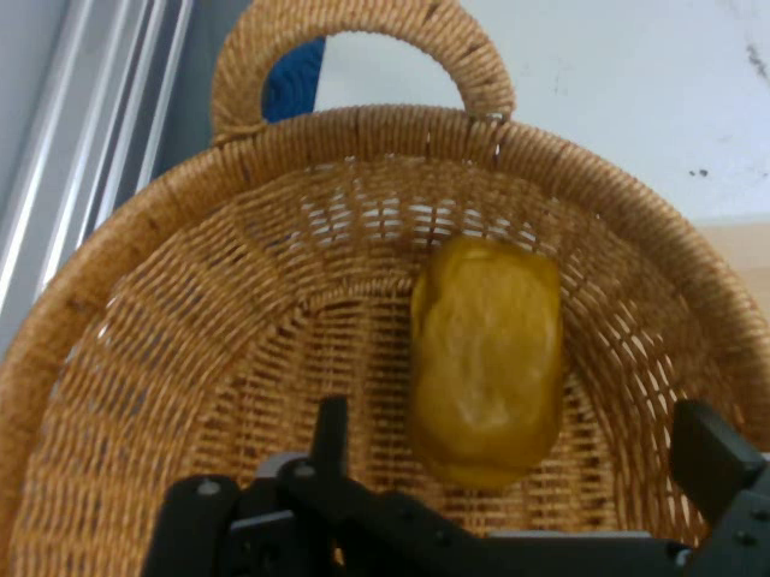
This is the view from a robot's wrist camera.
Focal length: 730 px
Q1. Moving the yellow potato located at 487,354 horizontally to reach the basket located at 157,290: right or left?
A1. left

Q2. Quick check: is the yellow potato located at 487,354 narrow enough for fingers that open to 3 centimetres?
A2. no

